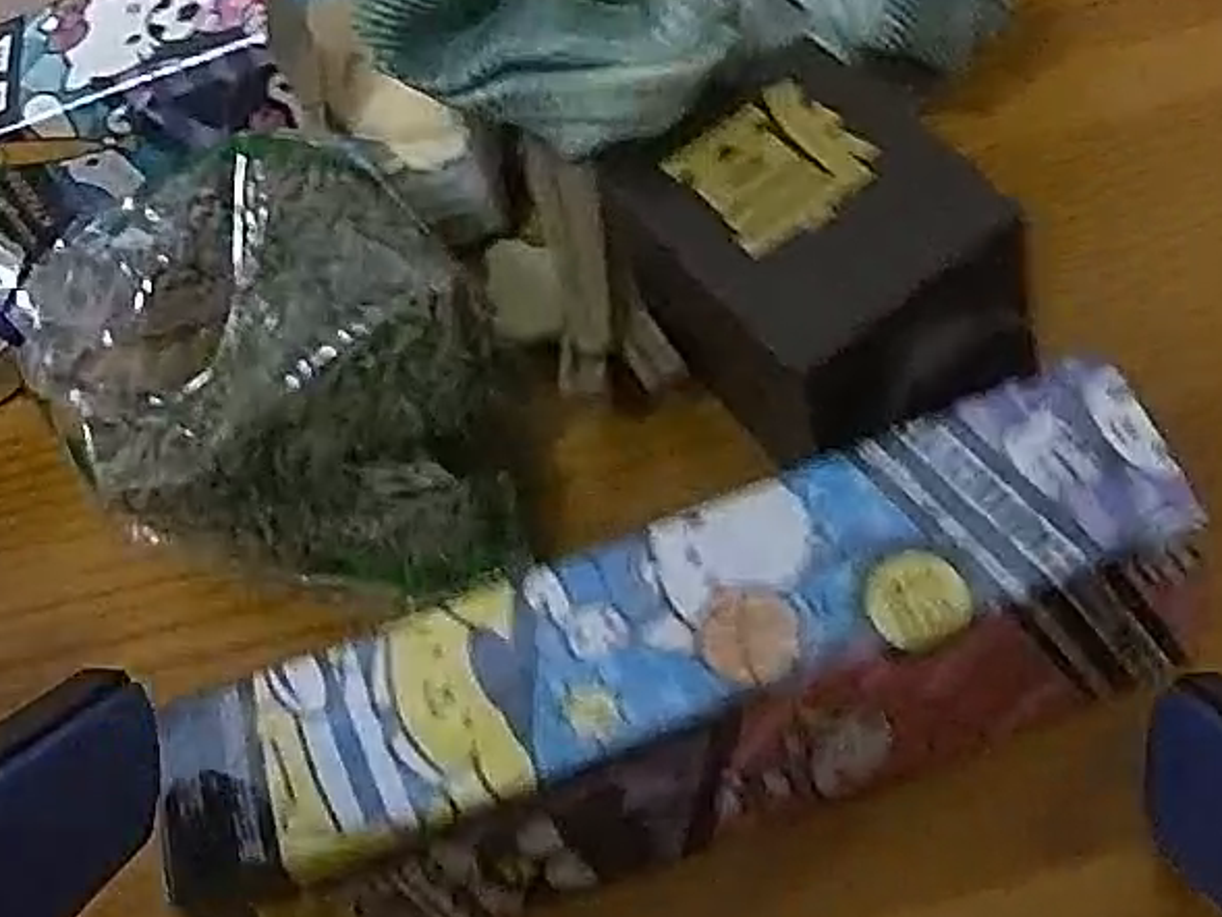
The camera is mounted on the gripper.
Gust hitting the tissue box located at (980, 569) on its outward-facing side: would it move right or left in the photo?
Answer: left
If this photo were rotated 90 degrees clockwise, would the tissue box located at (980, 569) end up nearer the bottom or top?
Answer: bottom
